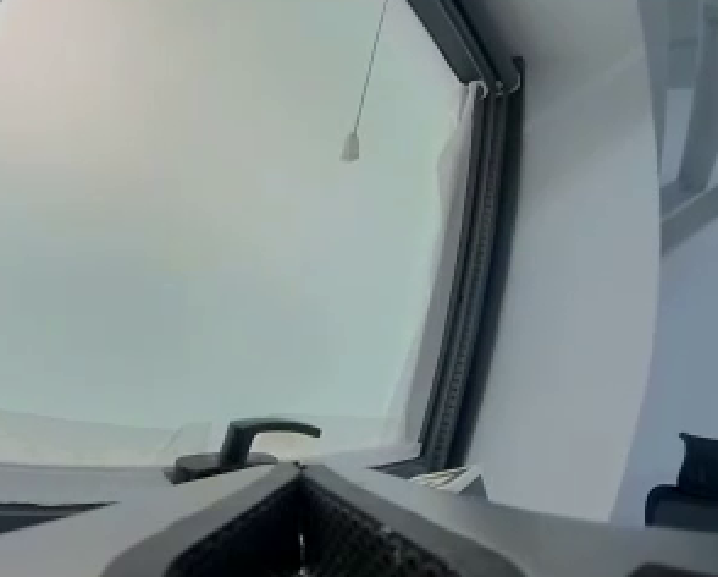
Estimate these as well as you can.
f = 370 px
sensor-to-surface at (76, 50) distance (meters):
0.197
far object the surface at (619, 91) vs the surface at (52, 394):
surface at (619, 91)
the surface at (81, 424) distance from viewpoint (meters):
0.234
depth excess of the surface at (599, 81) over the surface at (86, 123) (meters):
0.416
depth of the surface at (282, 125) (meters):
0.364
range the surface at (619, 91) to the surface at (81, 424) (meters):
0.951
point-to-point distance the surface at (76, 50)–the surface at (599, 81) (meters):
0.851
